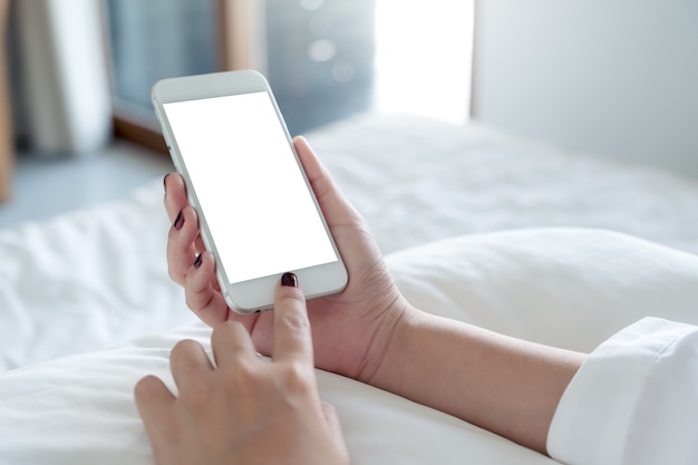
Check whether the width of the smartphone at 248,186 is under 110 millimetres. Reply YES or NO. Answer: YES.
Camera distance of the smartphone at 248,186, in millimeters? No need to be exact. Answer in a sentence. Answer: The depth is 708 millimetres.
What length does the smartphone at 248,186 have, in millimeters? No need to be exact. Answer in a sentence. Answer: It's 132 millimetres long.
